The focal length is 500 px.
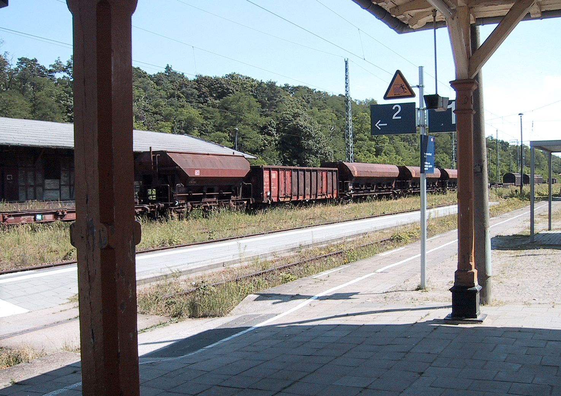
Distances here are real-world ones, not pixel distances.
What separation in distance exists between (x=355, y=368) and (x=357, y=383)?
369 millimetres

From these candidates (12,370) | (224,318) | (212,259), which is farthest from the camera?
(212,259)

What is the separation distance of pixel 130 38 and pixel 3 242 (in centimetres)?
1301

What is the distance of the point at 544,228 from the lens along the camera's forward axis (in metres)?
18.0

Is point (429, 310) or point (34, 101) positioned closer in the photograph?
point (429, 310)

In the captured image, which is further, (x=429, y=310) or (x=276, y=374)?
(x=429, y=310)

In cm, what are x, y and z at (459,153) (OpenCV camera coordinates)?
(218, -55, 604)

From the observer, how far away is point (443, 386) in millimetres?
3568

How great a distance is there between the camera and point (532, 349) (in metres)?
4.27

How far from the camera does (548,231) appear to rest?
643 inches

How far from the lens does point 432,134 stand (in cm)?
886

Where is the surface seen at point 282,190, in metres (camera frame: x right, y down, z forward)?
(0.08, -0.41, 26.66)

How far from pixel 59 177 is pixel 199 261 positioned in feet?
51.0

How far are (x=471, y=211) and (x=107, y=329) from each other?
4903mm

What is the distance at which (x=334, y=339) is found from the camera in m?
5.12

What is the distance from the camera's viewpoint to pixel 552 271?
909cm

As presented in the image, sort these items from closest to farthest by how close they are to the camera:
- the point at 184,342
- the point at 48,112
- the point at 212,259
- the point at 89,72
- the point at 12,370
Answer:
the point at 89,72 → the point at 12,370 → the point at 184,342 → the point at 212,259 → the point at 48,112

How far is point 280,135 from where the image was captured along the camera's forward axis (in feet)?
171

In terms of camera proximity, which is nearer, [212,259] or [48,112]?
[212,259]

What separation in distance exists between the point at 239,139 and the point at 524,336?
175 feet

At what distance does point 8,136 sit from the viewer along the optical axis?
21.6 meters

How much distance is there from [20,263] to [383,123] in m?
9.05

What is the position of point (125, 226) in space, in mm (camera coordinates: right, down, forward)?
(-686, 128, 2197)
